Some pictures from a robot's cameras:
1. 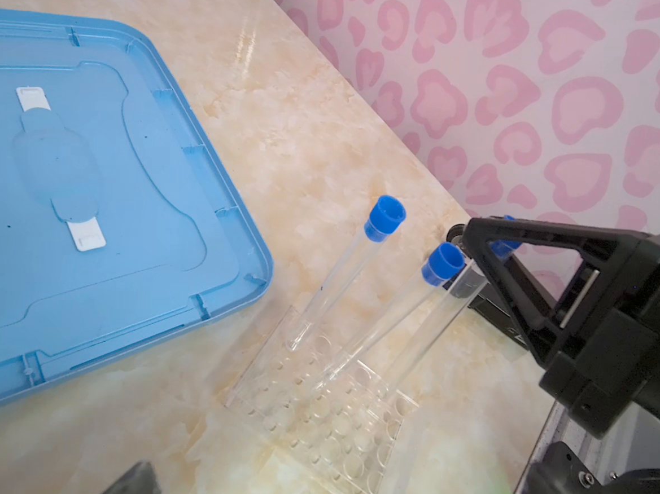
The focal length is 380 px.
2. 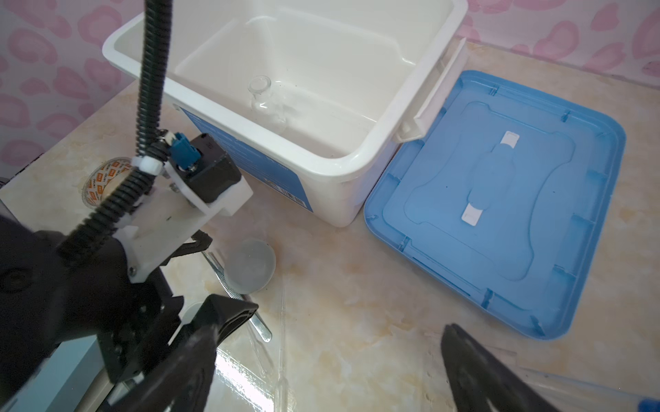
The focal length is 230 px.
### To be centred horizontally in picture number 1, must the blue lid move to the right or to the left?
right

